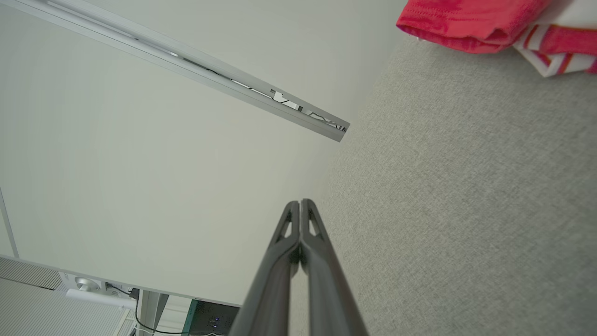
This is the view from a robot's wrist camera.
What's the camera's distance to the spot at pixel [438, 28]?

The depth is 0.184 metres.

Is the gap between the camera and the spot at pixel [544, 218] smaller than 0.2 metres? (yes/no)

yes

Distance from camera to the spot at pixel [402, 185]: does it exceed 0.4 metres? (yes/no)

no

